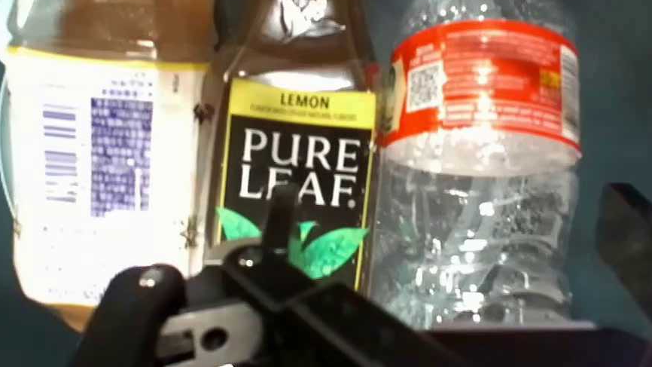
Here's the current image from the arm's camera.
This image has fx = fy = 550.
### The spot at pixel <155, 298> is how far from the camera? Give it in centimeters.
10.4 cm

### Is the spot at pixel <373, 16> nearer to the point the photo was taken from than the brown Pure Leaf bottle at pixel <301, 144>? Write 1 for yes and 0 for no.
0

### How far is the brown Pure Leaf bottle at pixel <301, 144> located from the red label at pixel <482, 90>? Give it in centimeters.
6.1 cm

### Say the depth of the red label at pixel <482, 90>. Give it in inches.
6.5 in

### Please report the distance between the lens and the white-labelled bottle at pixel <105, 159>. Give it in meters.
0.181 m

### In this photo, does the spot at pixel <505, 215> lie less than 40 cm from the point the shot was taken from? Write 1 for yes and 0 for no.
1

